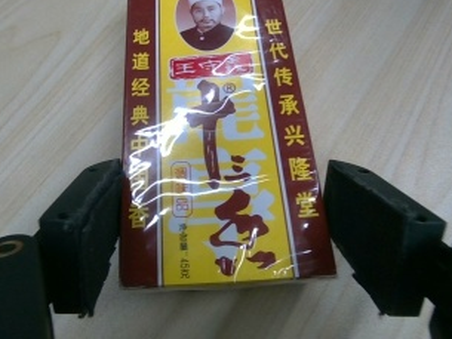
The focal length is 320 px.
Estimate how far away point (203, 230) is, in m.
0.09
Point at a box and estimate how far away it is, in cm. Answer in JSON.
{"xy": [223, 132], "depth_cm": 10.0}
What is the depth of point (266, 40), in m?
0.11
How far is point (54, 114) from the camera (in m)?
0.14
